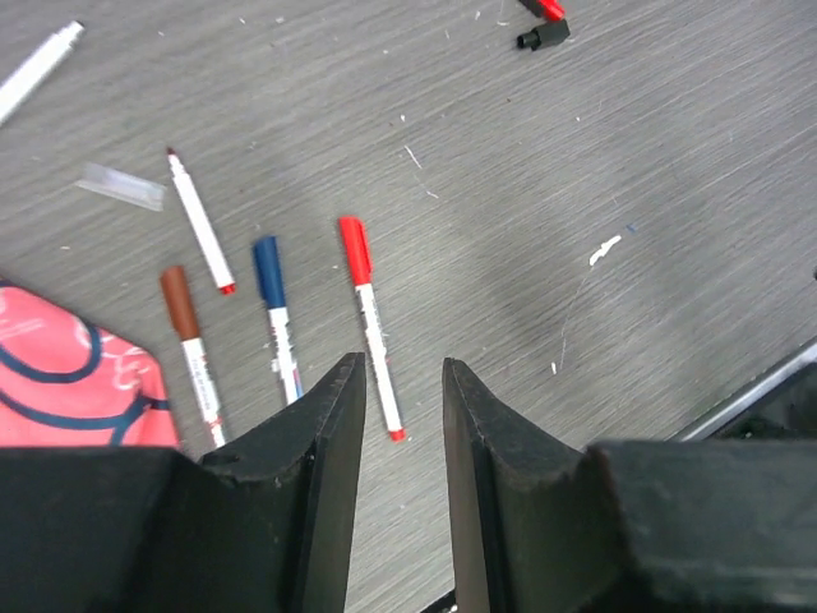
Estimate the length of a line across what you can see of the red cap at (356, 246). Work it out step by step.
True span ~ 4.1 cm
Edge pixels: (350, 216), (364, 284)
Span in pixels = sqrt((364 - 350)**2 + (284 - 216)**2) = 69 px
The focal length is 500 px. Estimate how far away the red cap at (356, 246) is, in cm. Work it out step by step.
Distance = focal length * true span / span in pixels = 500 * 4.1 / 69 = 29.7 cm
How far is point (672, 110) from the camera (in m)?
0.36
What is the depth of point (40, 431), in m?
0.24
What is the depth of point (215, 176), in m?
0.29
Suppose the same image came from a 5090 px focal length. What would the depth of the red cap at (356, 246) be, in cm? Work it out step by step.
Distance = focal length * true span / span in pixels = 5090 * 4.1 / 69 = 302.4 cm
